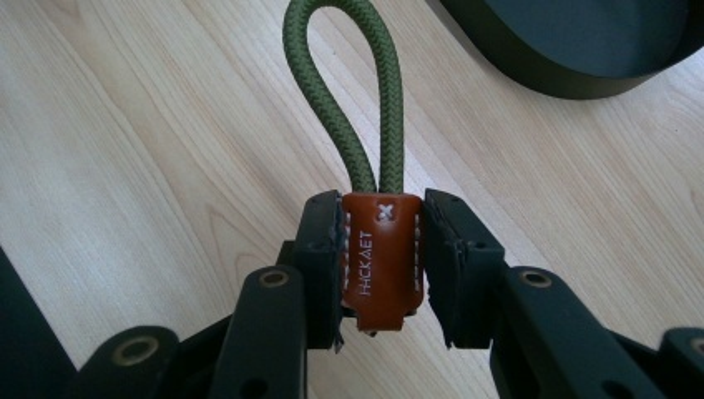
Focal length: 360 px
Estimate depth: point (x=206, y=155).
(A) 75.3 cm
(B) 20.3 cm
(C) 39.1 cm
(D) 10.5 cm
B
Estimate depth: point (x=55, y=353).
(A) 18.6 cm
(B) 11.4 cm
A
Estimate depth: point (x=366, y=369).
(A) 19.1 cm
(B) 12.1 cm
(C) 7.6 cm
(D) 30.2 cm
A
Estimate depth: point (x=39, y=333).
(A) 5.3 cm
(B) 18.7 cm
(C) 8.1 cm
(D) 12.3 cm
B
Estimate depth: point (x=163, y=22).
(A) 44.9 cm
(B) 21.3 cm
B
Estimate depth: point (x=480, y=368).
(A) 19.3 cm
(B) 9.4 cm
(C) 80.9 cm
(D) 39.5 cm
A
